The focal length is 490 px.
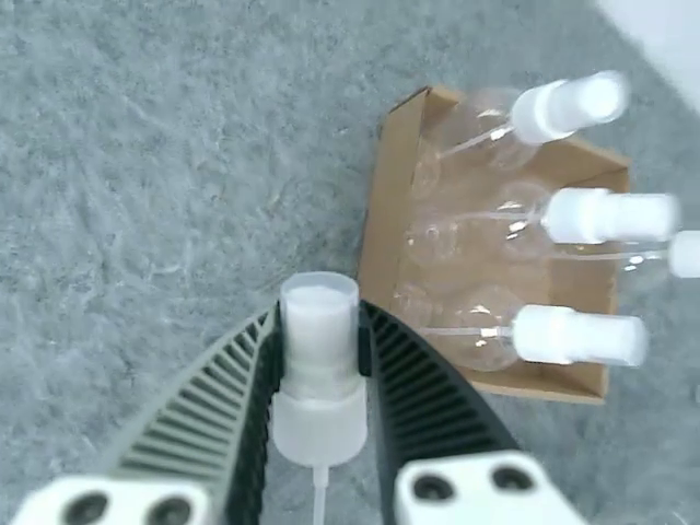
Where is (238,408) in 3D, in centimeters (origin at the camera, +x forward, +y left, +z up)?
(9.5, 2.1, -2.7)

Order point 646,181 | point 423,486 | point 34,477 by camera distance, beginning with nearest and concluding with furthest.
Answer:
point 423,486, point 34,477, point 646,181

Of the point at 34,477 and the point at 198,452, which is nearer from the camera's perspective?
the point at 198,452

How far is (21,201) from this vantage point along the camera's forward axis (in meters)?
0.23

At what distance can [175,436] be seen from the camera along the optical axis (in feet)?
0.29

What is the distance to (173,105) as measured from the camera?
0.805 ft

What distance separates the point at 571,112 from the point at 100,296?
0.744ft

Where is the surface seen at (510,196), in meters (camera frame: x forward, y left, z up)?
(0.296, -0.096, 0.043)

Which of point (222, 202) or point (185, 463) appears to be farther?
point (222, 202)

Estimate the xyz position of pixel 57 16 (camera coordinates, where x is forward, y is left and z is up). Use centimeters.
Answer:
(23.1, 13.7, 11.7)

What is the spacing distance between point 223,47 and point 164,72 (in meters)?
0.03

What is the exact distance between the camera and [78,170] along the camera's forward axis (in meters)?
0.23

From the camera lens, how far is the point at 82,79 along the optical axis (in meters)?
0.23

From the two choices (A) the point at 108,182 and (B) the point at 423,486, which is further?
(A) the point at 108,182

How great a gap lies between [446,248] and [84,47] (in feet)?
0.69

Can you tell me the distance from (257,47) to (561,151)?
0.19 meters

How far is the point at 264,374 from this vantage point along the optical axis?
0.360ft

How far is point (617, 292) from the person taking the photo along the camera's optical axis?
326mm

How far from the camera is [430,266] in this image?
28.2 cm

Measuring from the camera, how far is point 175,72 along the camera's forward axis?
0.25 metres

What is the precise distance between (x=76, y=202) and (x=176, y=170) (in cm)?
4.8

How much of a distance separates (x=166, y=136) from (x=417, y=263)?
14.7 cm

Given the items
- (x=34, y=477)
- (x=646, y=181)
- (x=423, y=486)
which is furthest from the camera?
(x=646, y=181)
